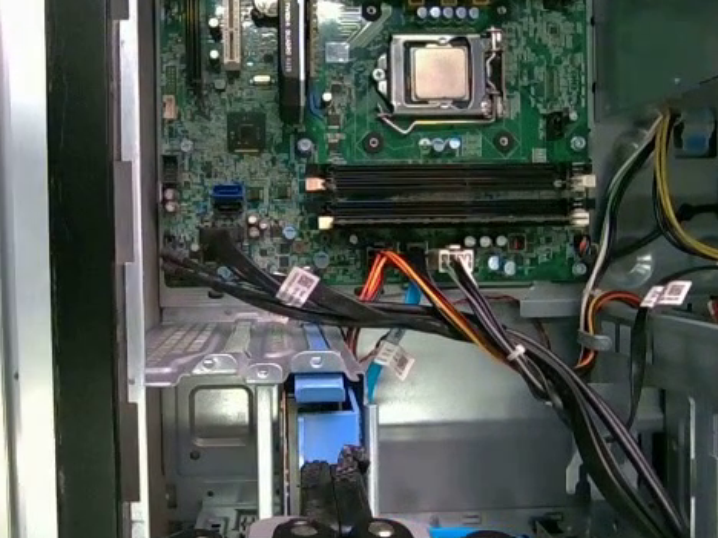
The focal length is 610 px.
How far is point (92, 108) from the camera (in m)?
0.18
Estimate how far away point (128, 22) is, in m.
0.19
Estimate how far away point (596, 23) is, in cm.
35.2
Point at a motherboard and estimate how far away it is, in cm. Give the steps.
Position in the image: (375, 51)
Edges: (161, 79), (588, 79)
Apparent span = 588 - 161 = 427 px
True span ≈ 24.3 cm
Depth = focal length × true span / apparent span = 610 × 24.3 / 427 = 34.7 cm
